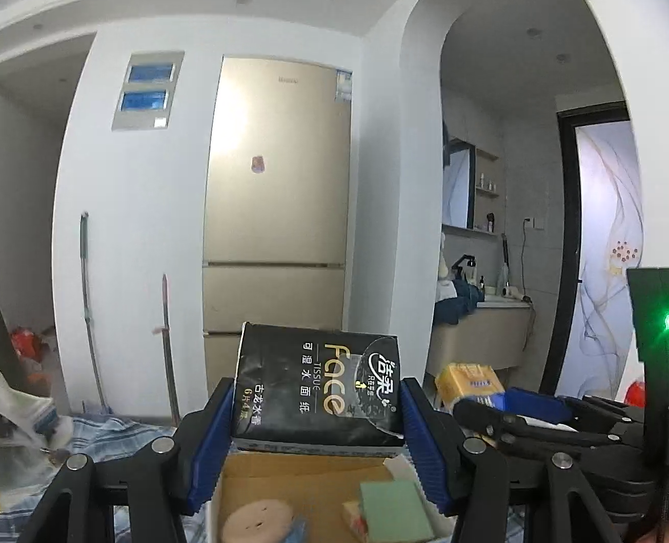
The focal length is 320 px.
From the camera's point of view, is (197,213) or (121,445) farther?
(197,213)

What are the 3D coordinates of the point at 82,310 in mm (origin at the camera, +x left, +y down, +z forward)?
(1309, 168, 1249)

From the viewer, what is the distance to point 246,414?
9.0cm

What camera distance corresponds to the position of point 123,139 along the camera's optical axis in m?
1.257

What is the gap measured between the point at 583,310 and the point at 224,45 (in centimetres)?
261.2

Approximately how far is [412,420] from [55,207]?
1.873 meters

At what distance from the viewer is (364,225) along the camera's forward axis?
1.624 m

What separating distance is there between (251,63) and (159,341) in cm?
136.5

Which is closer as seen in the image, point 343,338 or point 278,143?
point 343,338

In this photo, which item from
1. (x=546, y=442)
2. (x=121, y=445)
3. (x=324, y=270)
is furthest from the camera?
(x=324, y=270)

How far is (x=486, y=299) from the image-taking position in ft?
5.231

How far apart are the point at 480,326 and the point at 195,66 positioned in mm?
2060

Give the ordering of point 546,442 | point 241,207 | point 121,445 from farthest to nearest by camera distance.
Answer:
point 241,207, point 121,445, point 546,442

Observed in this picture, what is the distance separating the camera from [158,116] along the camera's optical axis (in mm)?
1308

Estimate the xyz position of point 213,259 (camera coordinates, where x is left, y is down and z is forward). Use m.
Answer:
(0.410, -0.044, 1.015)

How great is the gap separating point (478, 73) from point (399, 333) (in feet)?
5.890

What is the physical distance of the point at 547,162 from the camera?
67.10 inches

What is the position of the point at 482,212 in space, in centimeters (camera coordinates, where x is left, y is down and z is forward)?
(-102.9, -42.8, 200.0)

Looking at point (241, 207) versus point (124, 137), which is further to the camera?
point (124, 137)

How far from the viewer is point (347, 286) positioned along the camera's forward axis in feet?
5.756

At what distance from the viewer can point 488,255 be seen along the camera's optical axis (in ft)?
6.700

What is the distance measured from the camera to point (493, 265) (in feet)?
6.769

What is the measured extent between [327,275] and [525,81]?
192.4 centimetres
